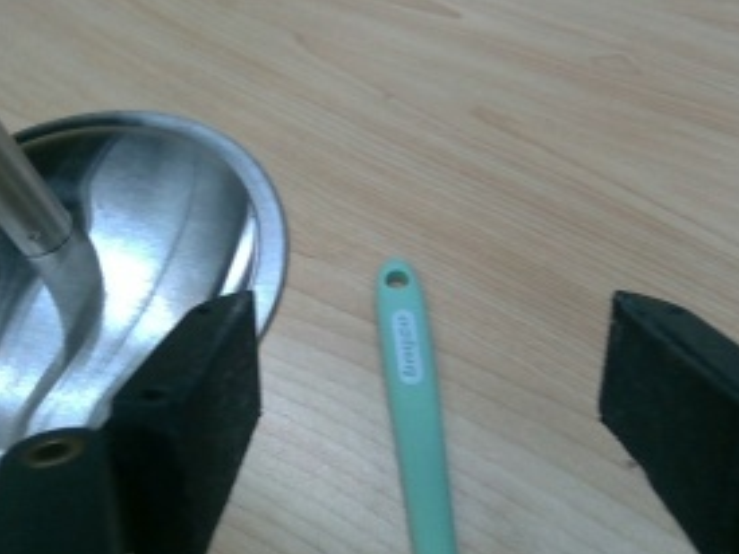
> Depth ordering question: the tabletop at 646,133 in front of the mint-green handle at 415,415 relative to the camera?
Nope.
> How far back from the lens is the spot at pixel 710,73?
243mm.
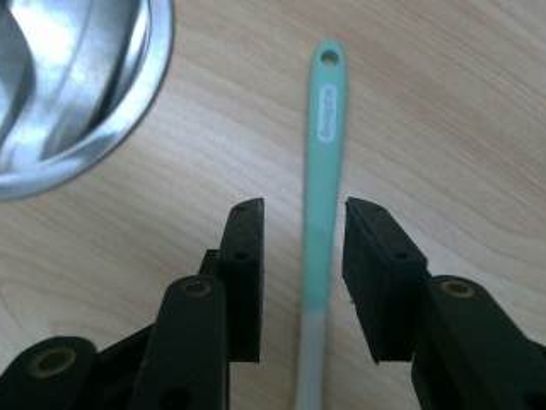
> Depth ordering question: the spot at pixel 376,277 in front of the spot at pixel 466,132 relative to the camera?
Yep.
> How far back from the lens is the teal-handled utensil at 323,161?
149mm.
